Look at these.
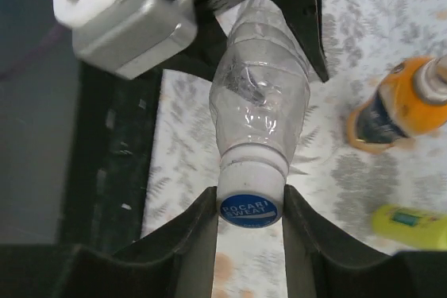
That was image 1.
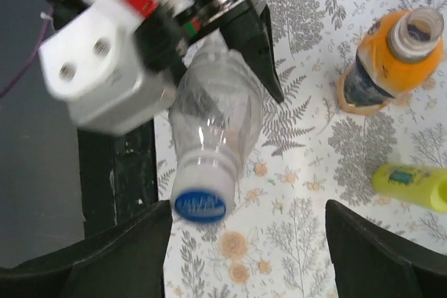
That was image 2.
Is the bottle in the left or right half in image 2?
right

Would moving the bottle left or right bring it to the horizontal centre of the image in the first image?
left

